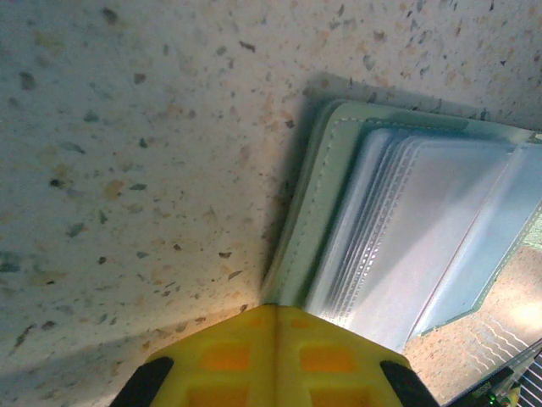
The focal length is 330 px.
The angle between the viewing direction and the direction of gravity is 44°.
